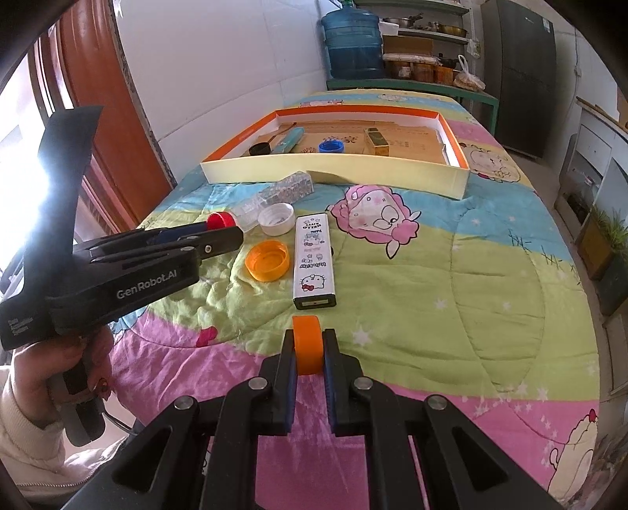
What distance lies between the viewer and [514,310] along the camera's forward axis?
11.6 centimetres

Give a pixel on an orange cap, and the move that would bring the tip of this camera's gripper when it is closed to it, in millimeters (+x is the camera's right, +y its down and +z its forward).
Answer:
[308,345], offset (-2, -7, -31)

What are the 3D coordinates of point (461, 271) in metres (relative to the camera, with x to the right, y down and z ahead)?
(0.103, -0.002, 0.142)

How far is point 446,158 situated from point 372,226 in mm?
170

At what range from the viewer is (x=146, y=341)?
14.5 centimetres

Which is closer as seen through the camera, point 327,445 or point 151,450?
point 151,450

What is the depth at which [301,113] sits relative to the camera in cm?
37.2

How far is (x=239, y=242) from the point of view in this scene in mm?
177

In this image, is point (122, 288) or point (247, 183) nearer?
point (122, 288)

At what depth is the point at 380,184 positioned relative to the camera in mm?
211

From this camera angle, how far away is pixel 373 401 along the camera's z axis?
0.064 metres

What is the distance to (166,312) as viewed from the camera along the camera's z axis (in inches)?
6.30

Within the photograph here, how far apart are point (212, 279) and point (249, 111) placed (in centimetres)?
45.3

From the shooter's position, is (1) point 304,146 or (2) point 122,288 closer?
(2) point 122,288

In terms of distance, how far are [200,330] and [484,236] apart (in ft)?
0.744

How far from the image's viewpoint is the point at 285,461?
0.090 m

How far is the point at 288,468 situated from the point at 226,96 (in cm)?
54.0

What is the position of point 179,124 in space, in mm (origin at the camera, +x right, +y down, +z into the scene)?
(-207, -237, 284)
